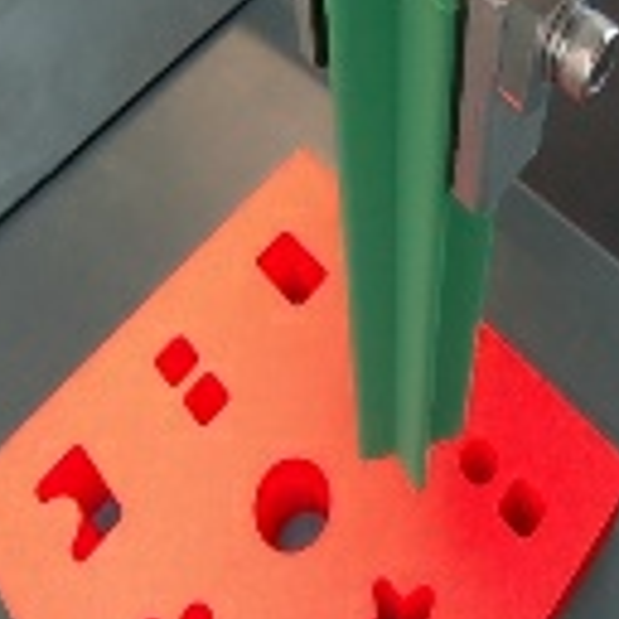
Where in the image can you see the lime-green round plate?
no lime-green round plate visible
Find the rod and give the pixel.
(408, 186)
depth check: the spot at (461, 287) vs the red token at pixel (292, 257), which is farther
no red token in this image
